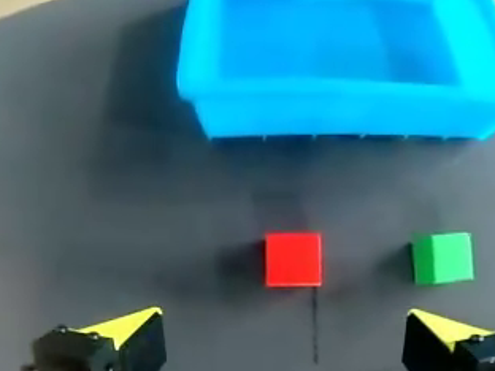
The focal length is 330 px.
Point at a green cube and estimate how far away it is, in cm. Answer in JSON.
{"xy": [443, 259], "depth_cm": 18.1}
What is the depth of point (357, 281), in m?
0.205
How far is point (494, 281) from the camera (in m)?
0.208
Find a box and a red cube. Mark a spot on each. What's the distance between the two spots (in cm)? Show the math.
Box: pixel (348, 105), depth: about 18.5 cm
Red cube: pixel (294, 259), depth: about 18.1 cm
Offset across the image: about 9.2 cm
Depth offset = 18.5 - 18.1 = 0.4 cm
Straight-line distance = sqrt(offset across the image^2 + depth offset^2) = sqrt(9.2^2 + 0.4^2) = 9.2 cm
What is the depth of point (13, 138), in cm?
22.3
